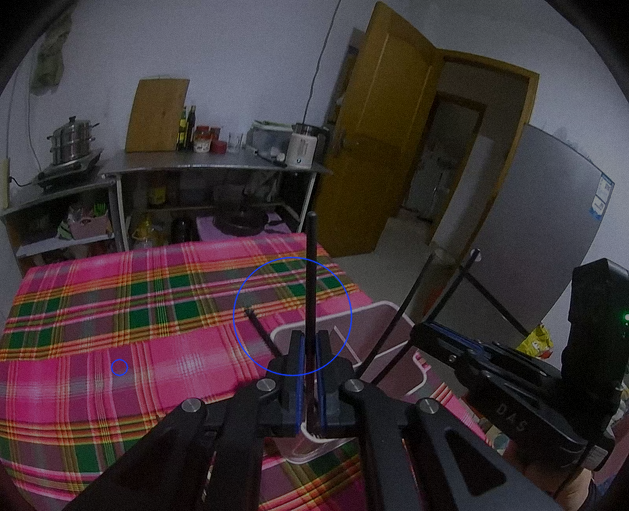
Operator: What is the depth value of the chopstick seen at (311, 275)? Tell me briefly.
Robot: I'd say 103 millimetres.
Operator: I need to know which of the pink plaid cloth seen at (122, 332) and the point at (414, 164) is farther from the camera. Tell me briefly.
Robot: Looks like the point at (414, 164).
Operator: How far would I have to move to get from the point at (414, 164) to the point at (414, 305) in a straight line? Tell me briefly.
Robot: Straight line: 2237 millimetres.
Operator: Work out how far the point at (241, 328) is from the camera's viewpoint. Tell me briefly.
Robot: It's 348 millimetres away.
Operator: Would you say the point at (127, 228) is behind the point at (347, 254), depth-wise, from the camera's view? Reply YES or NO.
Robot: NO
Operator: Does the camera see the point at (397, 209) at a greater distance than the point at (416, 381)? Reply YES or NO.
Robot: YES
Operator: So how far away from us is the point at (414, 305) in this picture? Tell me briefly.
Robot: It's 1730 millimetres away.
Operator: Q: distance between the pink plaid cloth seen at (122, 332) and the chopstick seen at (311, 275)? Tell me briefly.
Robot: It's about 335 millimetres.
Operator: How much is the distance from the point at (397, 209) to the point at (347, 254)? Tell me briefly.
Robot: Straight line: 1698 millimetres.
